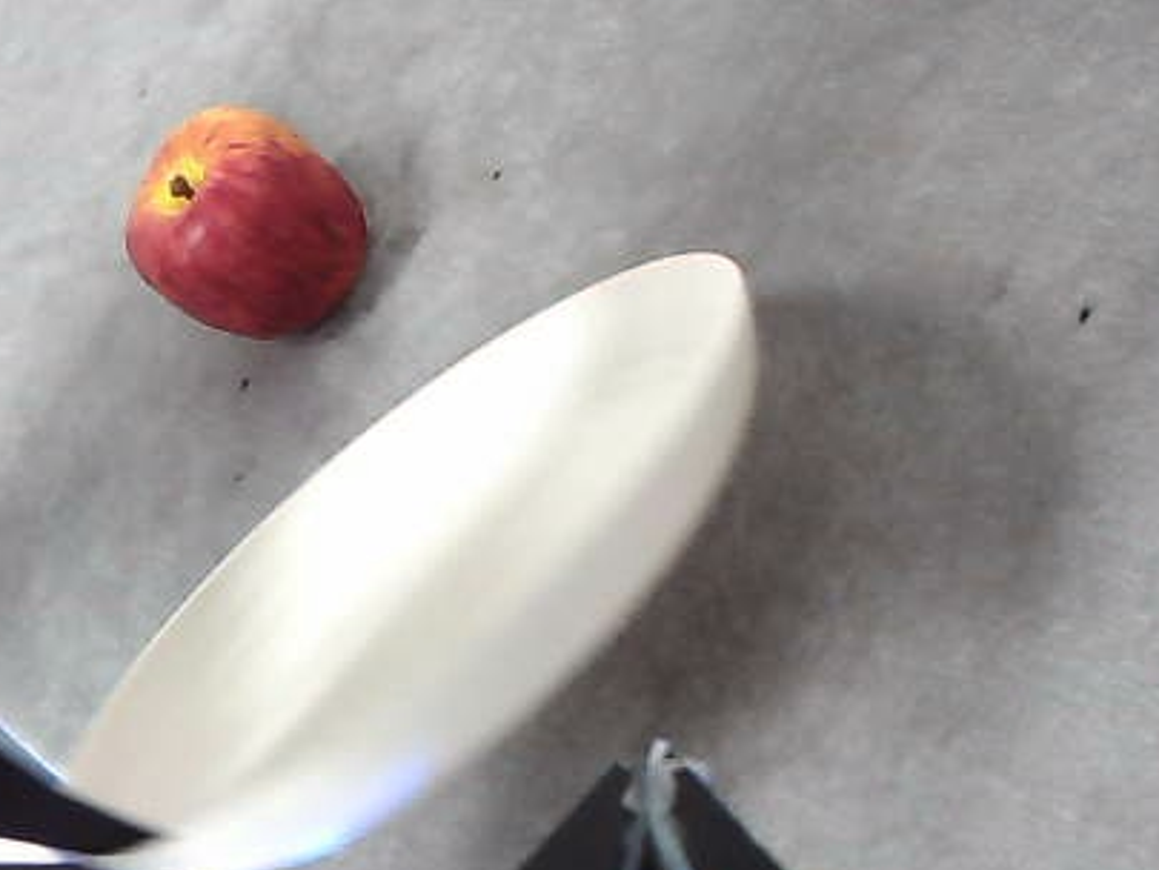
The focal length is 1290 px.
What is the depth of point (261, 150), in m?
0.422
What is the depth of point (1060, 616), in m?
0.315
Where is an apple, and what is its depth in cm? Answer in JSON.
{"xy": [244, 224], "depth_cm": 41.7}
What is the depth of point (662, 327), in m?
0.333
